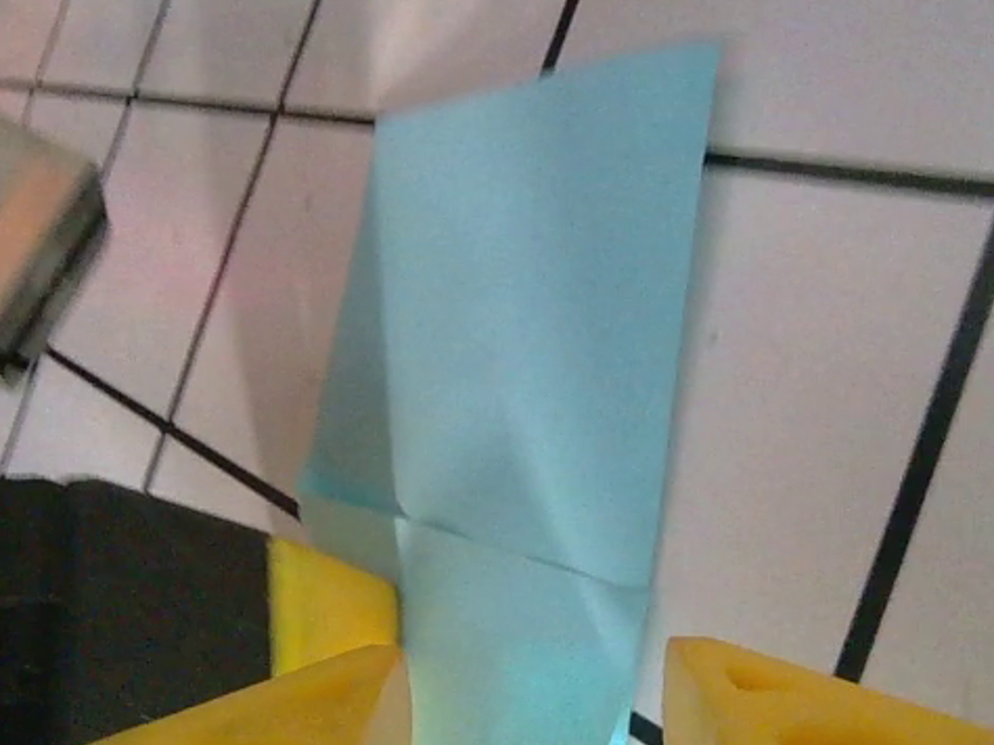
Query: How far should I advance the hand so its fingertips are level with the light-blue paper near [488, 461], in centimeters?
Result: 8 cm.
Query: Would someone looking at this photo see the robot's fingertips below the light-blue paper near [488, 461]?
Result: Yes.
